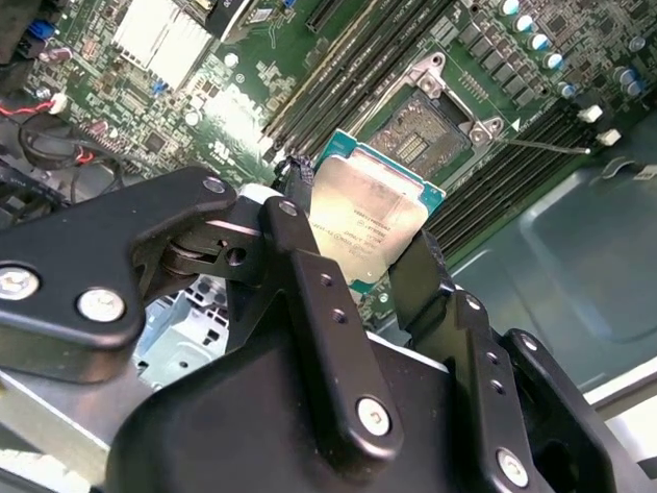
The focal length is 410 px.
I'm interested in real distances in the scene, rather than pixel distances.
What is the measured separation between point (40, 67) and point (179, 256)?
0.804 ft

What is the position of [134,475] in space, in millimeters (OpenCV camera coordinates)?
(-23, 28, 50)

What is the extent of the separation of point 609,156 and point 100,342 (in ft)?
0.99

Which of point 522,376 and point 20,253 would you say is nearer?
point 20,253

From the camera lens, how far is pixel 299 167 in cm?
14.4

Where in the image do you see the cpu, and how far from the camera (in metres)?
[365,227], 0.151 metres

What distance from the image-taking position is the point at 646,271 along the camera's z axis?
196mm

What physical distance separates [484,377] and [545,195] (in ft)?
0.78

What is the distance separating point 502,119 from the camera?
259 millimetres

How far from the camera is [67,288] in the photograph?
0.202 feet

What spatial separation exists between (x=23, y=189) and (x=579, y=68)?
338 millimetres

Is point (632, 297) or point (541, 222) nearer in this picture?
point (632, 297)

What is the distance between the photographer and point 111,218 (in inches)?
3.11

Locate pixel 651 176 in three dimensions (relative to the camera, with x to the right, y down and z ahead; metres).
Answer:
(0.179, -0.039, 0.226)

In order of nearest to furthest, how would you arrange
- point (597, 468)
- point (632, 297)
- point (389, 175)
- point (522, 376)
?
point (597, 468) → point (522, 376) → point (389, 175) → point (632, 297)

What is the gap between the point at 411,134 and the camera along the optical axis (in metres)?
0.27

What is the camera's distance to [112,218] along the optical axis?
0.260ft

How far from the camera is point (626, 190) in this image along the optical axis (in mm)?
237
